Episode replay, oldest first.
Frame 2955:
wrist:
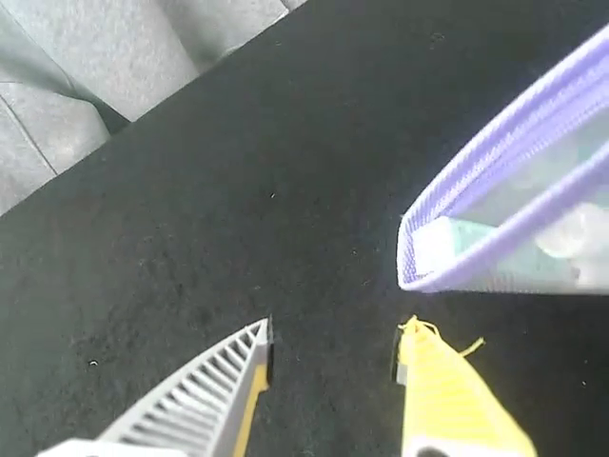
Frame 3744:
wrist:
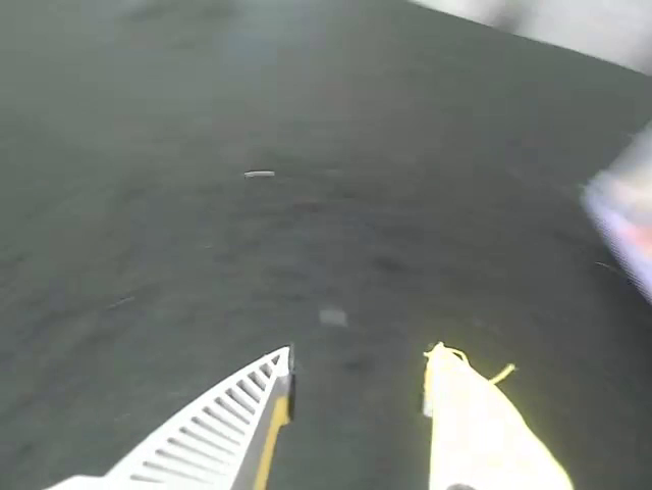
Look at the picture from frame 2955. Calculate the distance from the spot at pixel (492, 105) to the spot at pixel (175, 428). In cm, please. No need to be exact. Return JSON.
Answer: {"value_cm": 28}
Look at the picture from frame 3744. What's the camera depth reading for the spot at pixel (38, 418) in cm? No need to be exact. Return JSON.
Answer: {"value_cm": 26}
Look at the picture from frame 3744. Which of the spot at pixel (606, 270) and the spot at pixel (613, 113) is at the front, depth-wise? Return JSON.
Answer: {"value": "spot at pixel (606, 270)"}
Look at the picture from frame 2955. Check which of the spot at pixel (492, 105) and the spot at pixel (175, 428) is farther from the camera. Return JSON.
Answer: {"value": "spot at pixel (492, 105)"}
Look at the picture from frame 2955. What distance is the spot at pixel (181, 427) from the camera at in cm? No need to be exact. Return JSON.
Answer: {"value_cm": 8}
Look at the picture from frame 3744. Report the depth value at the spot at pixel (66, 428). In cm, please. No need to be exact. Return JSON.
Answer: {"value_cm": 26}
